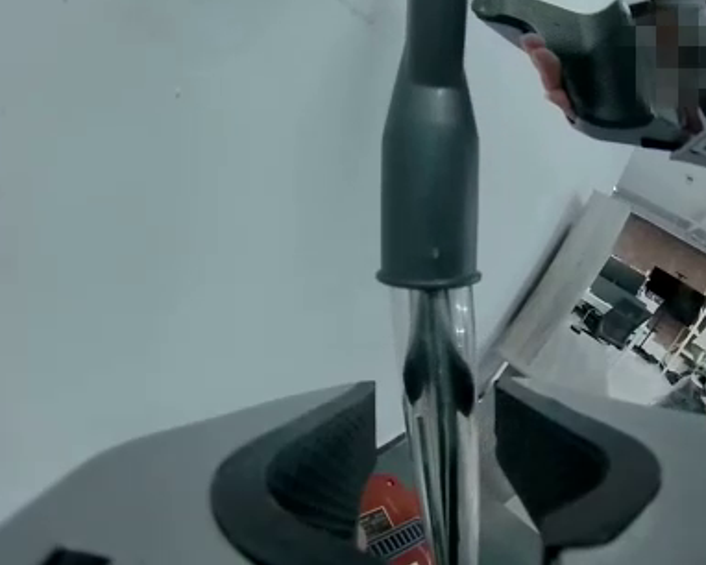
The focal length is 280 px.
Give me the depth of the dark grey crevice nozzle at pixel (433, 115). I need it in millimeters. 75
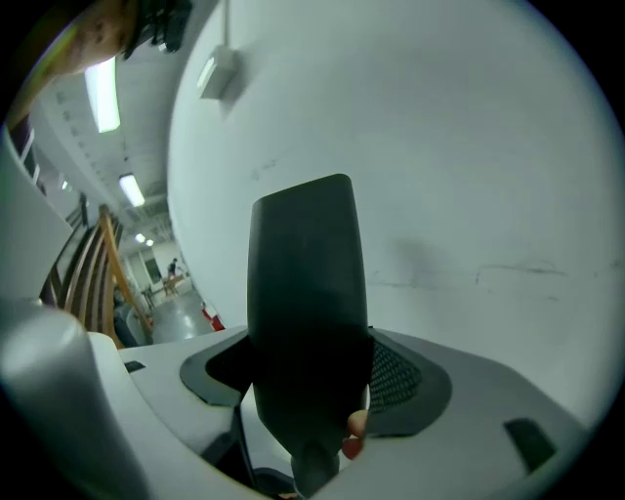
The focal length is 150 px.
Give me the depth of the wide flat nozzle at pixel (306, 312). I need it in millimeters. 76
